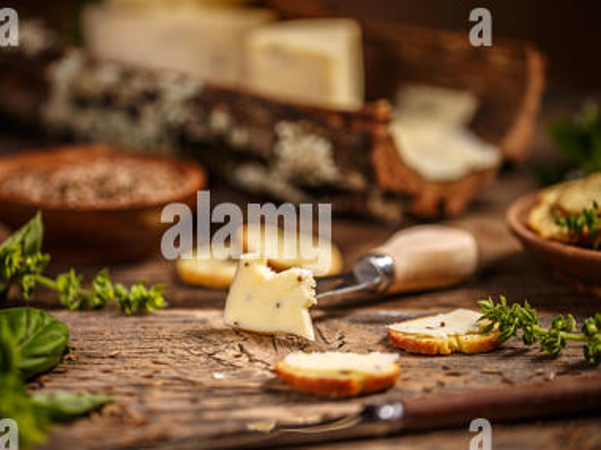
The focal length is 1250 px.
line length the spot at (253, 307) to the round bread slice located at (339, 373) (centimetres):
6.2
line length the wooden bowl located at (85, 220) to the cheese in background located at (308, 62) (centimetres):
18.8
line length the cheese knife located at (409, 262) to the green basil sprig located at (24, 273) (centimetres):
17.4
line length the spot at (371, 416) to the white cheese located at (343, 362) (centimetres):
3.0
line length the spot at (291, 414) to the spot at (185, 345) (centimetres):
7.7
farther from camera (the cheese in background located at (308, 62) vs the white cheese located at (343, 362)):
cheese in background
